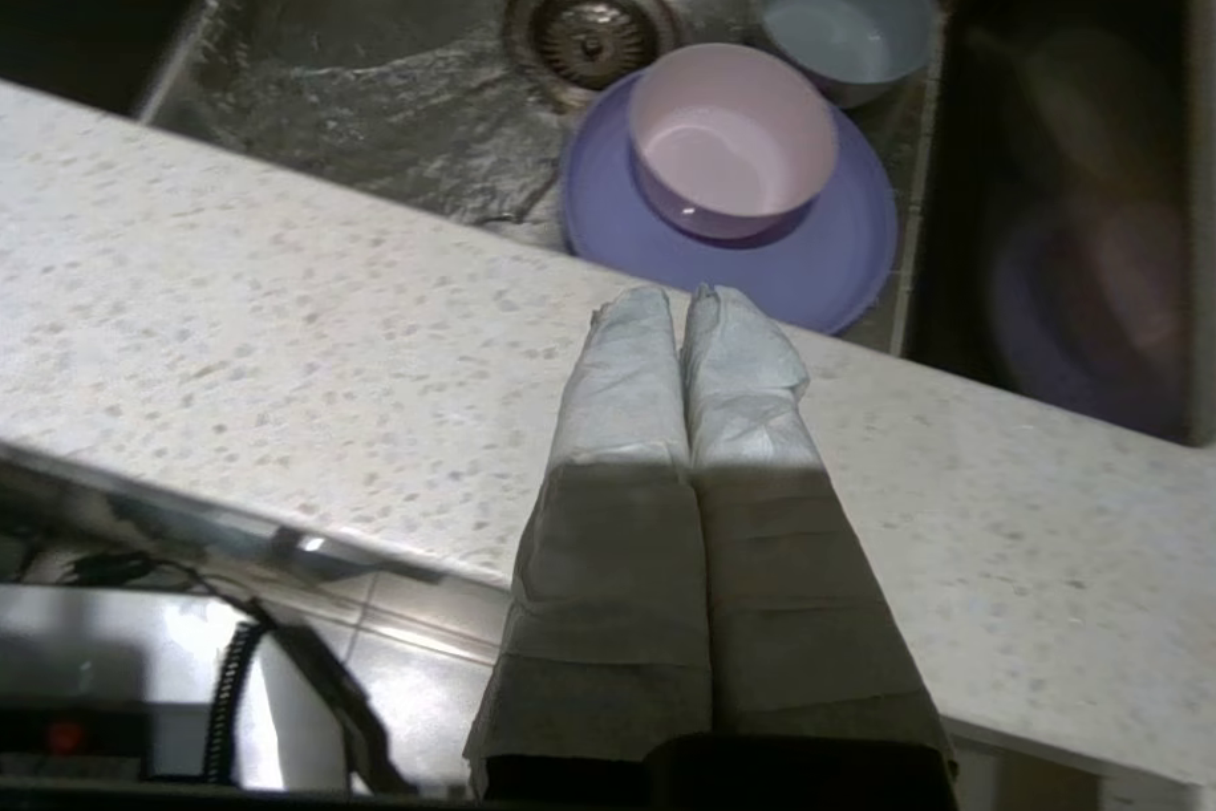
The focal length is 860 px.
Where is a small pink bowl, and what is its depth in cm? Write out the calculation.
Pixel: (730, 121)
Edge pixels: (635, 152), (834, 127)
Span in pixels = sqrt((834 - 635)^2 + (152 - 127)^2) = 201 px
True span ≈ 11.7 cm
Distance = focal length * true span / span in pixels = 860 * 11.7 / 201 = 50.1 cm
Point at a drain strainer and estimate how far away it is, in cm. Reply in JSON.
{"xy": [590, 24], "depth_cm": 57.0}
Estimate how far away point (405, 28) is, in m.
0.55
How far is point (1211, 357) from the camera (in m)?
0.28
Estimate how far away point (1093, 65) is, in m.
0.42
